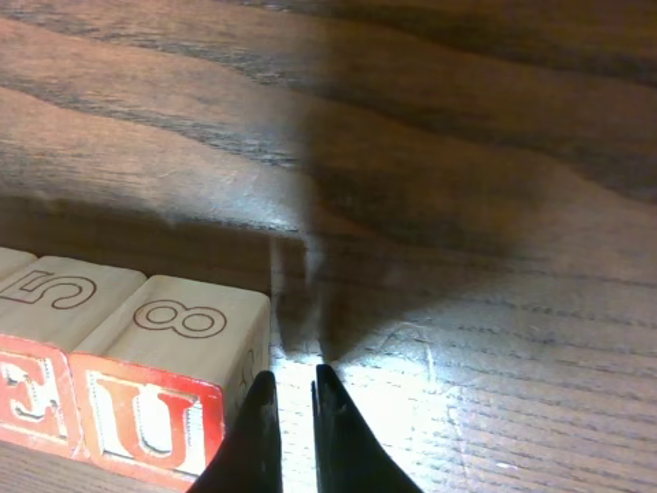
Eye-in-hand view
1. How far is the spot at pixel [134, 54] from me, looking through this camera?
~0.082 meters.
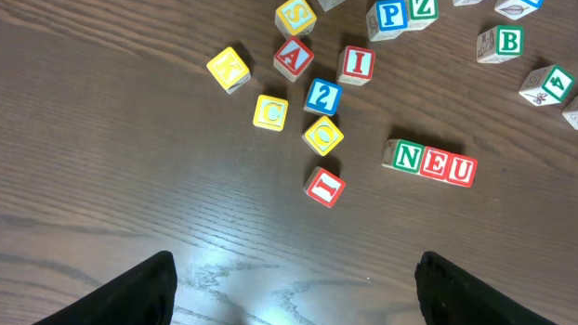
2. How far is the spot at pixel [59, 110] from me, looking through this camera?
~0.307 meters.
